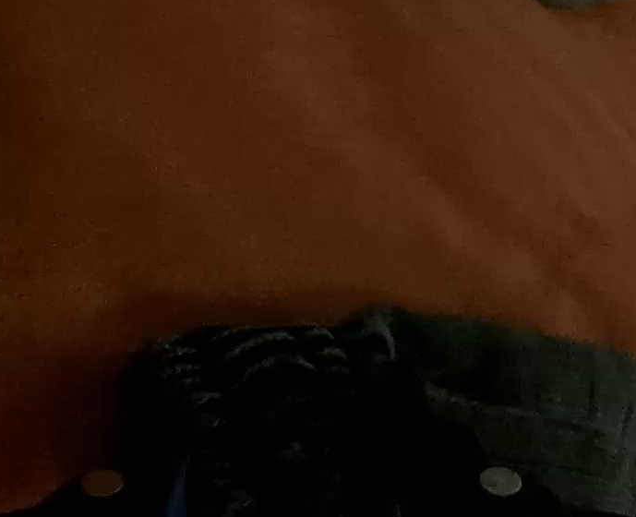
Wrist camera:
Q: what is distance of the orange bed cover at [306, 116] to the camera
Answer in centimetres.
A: 18.6 centimetres
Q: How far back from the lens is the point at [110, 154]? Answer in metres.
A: 0.143 metres
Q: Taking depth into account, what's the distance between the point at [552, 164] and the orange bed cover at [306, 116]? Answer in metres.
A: 0.148 metres
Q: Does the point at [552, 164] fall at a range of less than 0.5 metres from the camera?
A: yes
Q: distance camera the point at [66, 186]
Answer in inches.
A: 5.3 inches
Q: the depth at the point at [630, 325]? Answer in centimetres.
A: 26.8 centimetres
